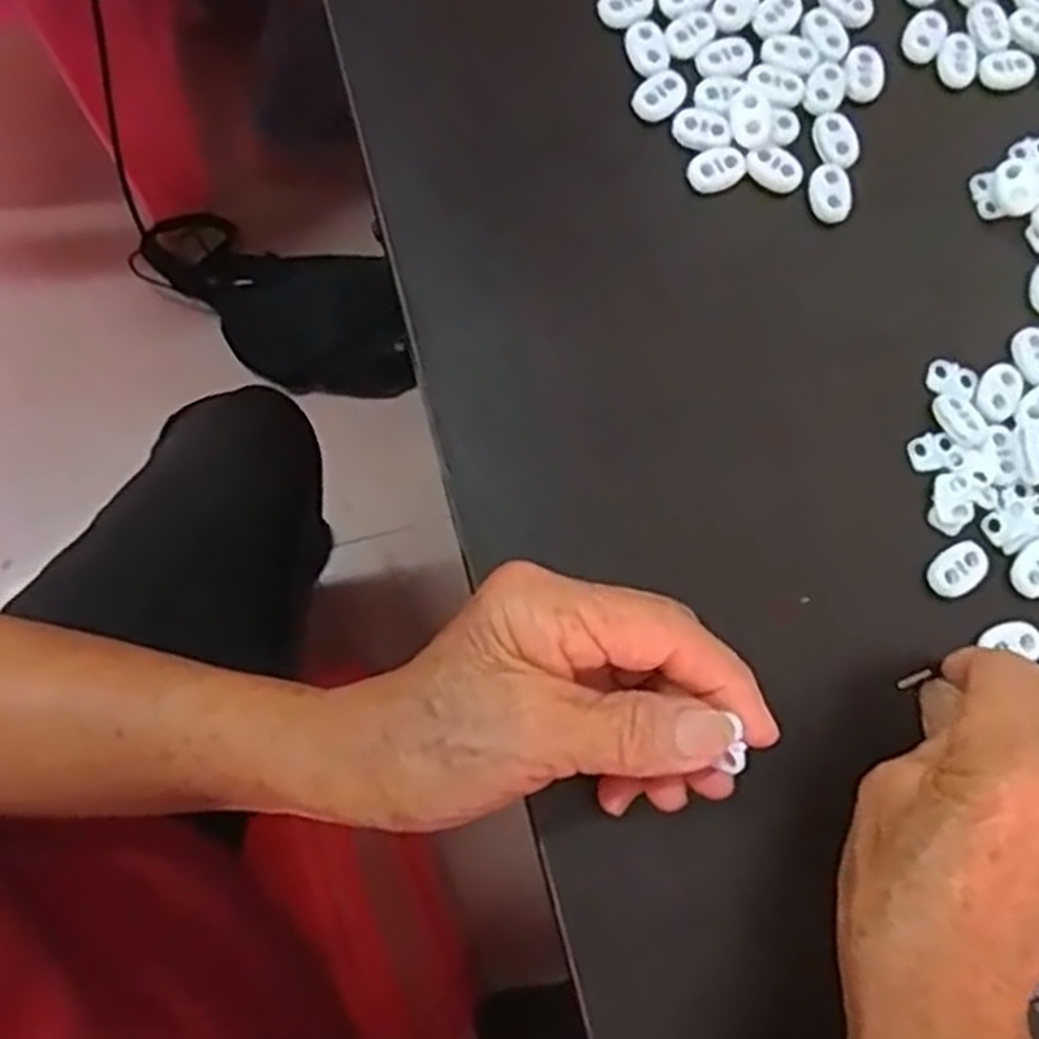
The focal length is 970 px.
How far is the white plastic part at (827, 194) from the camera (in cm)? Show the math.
Opposite edges: (829, 163), (829, 225)
True size ≈ 2.3 cm
Size in pixels = 225 - 163 = 62 px
Distance from the camera = focal length · true size / size in pixels = 970 · 2.3 / 62 = 36.0 cm
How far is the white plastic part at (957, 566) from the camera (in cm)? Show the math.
Opposite edges: (928, 587), (986, 554)
True size ≈ 2.3 cm
Size in pixels = √((986 - 928)² + (587 - 554)²) = 67 px
Distance from the camera = focal length · true size / size in pixels = 970 · 2.3 / 67 = 33.3 cm
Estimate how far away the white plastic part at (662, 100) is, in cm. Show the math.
Opposite edges: (638, 118), (681, 75)
True size ≈ 2.3 cm
Size in pixels = √((681 - 638)² + (118 - 75)²) = 61 px
Distance from the camera = focal length · true size / size in pixels = 970 · 2.3 / 61 = 36.6 cm
